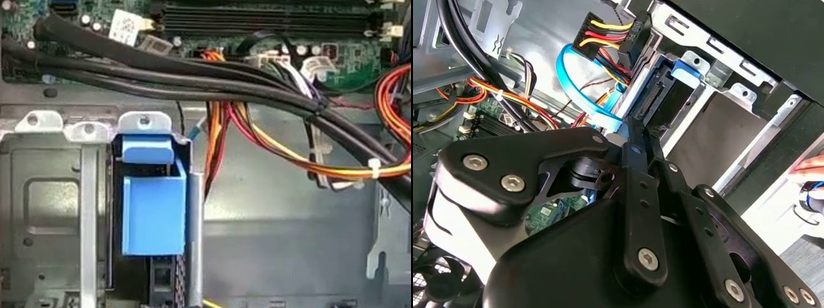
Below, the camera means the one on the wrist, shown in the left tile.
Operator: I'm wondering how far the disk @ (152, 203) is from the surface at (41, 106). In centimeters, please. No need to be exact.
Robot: 16 centimetres
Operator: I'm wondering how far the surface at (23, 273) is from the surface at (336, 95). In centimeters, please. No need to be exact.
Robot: 23 centimetres
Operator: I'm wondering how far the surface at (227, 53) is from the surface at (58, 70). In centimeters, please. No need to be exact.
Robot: 10 centimetres
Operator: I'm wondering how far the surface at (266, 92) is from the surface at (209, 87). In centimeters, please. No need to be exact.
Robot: 3 centimetres
